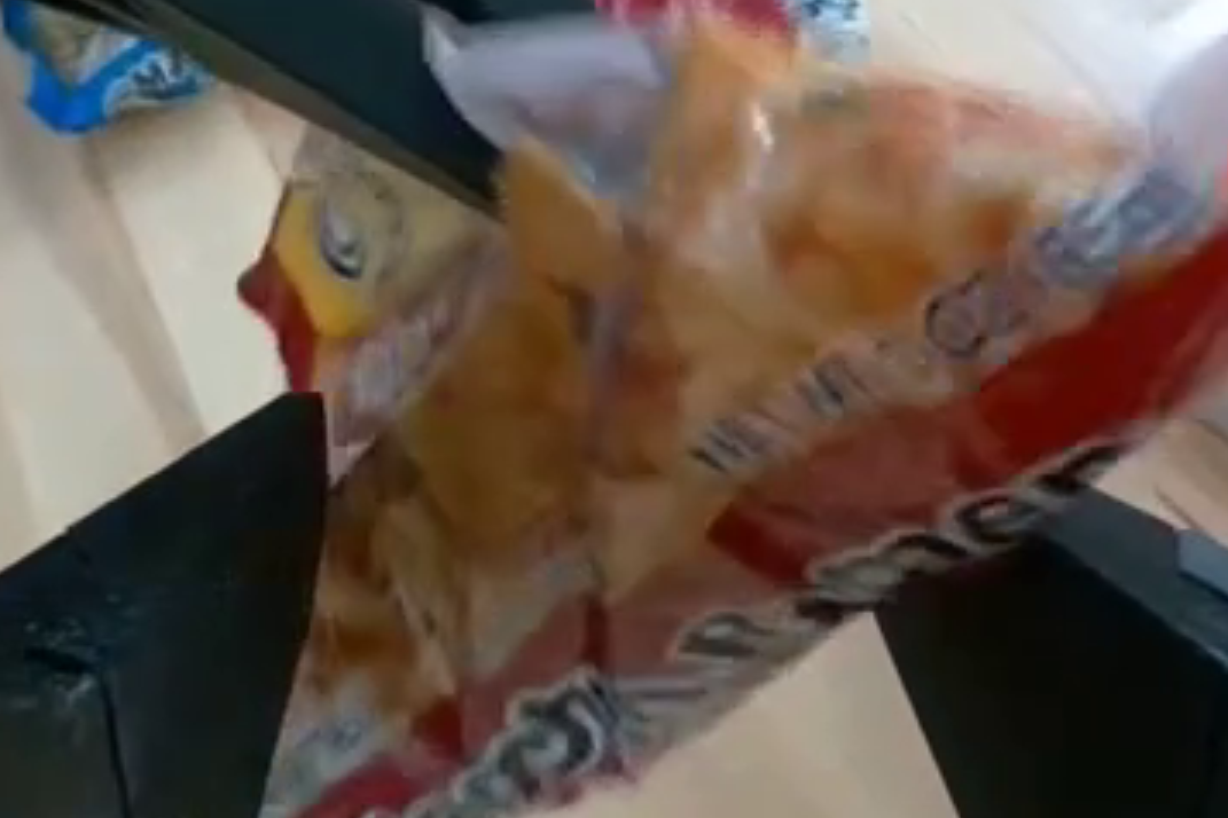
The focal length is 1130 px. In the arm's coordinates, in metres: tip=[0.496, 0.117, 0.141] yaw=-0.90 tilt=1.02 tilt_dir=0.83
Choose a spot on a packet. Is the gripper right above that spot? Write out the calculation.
Packet: pixel (789, 369)
Where the gripper would land: (612, 456)
Gap right in the picture ≈ 0.016 m
Gap up in the picture ≈ -0.015 m (as if seen from straight overhead; perspective puts the point's pixel above the landing spot)
Picture right, in the arm's axes = (cos(yaw), sin(yaw)) = (cos(-0.90), sin(-0.90)) = (0.622, -0.783)
Picture up, in the arm's axes = (-sin(yaw), cos(yaw)) = (0.783, 0.622)
Move = gap right × picture right + gap up × picture up = 0.016 × (0.622, -0.783) + (-0.015) × (0.783, 0.622) = (-0.002, -0.022) m
Goal = tip + move = (0.496, 0.117) + (-0.002, -0.022) = (0.494, 0.095) m
Length of the move = √((-0.002)² + (-0.022)²) = 0.022 m
Lined up (within 0.02 m)? 0.022 ≥ 0.02, so no
